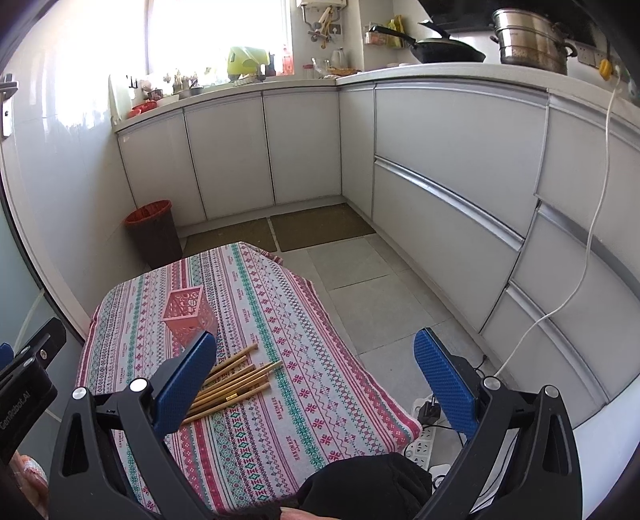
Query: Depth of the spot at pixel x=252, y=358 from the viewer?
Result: 41 cm
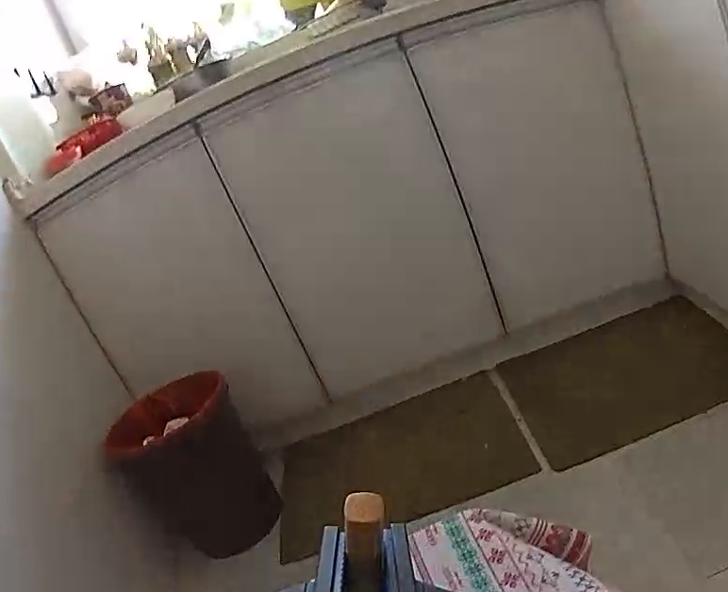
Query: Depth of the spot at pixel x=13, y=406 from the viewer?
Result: 80 cm
